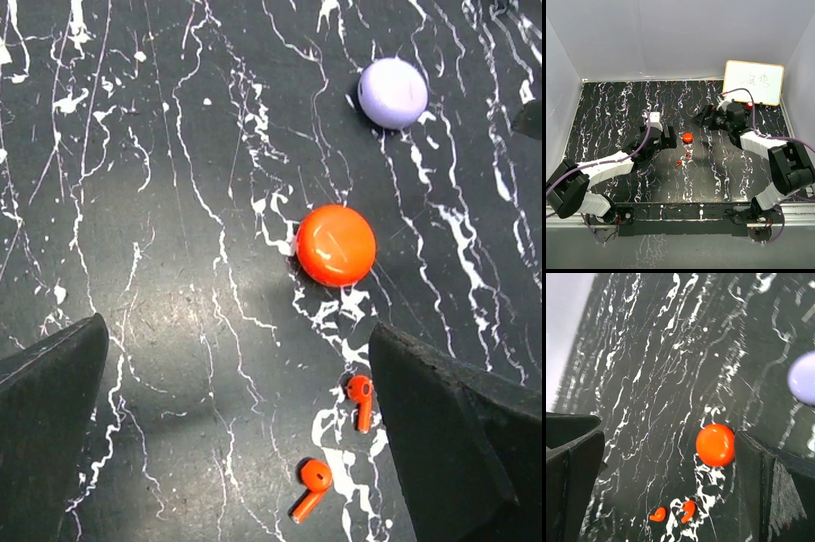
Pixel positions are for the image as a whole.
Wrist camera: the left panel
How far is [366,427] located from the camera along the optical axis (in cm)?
25.7

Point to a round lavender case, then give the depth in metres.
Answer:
(391, 93), 0.299 metres

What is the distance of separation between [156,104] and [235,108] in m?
0.050

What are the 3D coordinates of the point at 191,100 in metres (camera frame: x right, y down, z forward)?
(-0.049, -0.106, 0.272)

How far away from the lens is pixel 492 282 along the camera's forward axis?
1.046 feet

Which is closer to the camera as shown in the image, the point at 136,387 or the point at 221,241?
the point at 136,387

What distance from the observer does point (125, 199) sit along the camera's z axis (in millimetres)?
244

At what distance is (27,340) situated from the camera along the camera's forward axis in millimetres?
212

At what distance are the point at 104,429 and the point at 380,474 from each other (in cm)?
15.8

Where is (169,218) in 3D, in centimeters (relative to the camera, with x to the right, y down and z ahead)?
(-5.8, -3.0, 25.0)

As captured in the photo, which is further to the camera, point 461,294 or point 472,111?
point 472,111

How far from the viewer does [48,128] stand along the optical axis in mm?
238

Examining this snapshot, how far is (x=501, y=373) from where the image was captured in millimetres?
304

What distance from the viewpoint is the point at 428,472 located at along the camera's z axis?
104 mm

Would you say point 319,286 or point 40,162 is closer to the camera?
point 40,162

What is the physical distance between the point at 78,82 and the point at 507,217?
307mm

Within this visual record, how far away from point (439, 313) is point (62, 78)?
27.4 centimetres

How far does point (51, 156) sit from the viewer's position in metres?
0.235
